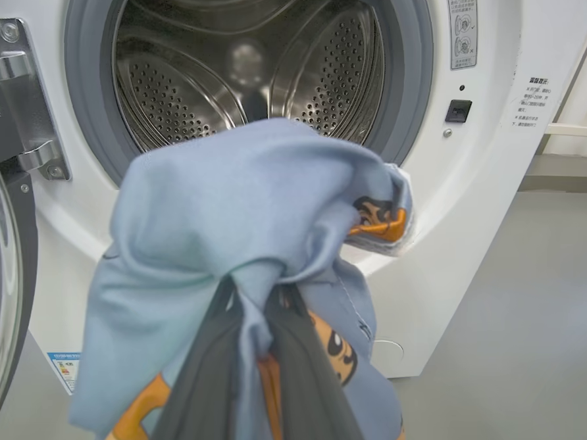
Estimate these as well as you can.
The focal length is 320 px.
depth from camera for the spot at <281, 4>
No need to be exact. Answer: 54 cm
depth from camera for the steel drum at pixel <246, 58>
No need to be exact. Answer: 60 cm
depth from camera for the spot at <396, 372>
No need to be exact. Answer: 57 cm
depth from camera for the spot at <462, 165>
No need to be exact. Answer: 37 cm
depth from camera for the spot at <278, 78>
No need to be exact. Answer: 64 cm
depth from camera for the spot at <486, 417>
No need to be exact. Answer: 55 cm
